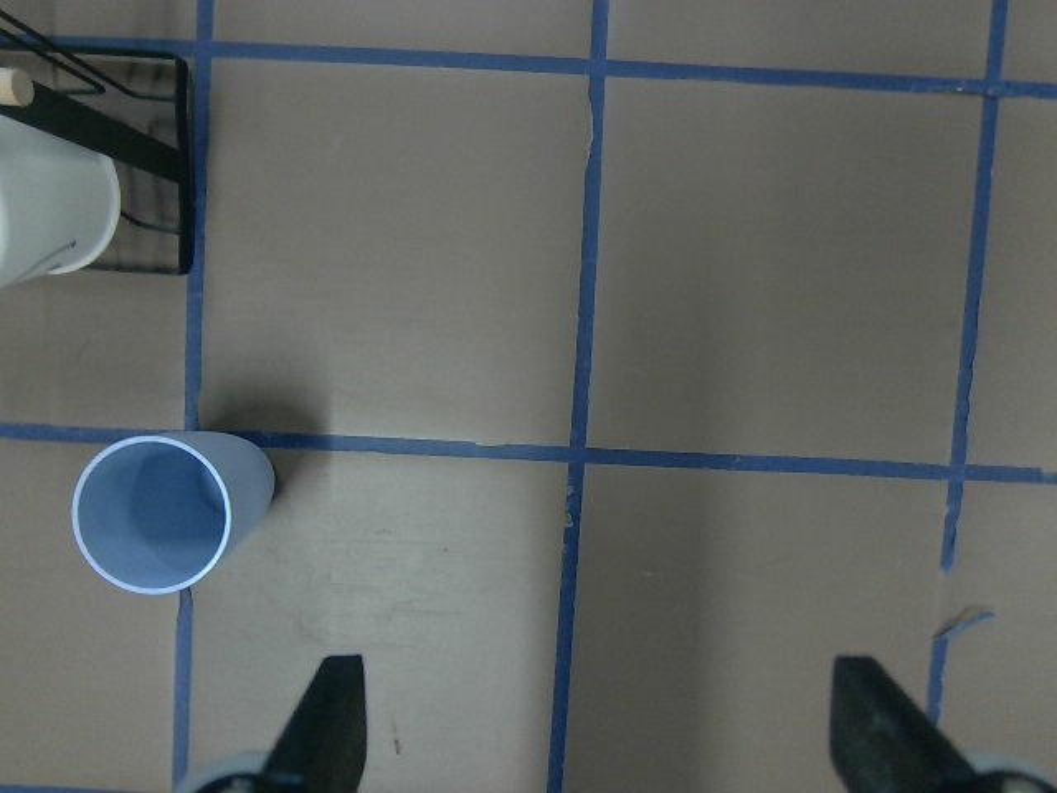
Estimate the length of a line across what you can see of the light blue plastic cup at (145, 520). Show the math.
Physical size ≈ 9.6 cm
Edge pixels: (96, 570), (230, 436)
Apparent size = √((230 − 96)² + (570 − 436)²) = 190 px
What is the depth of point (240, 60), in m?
0.47
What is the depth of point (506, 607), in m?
0.49
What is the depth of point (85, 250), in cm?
39.0
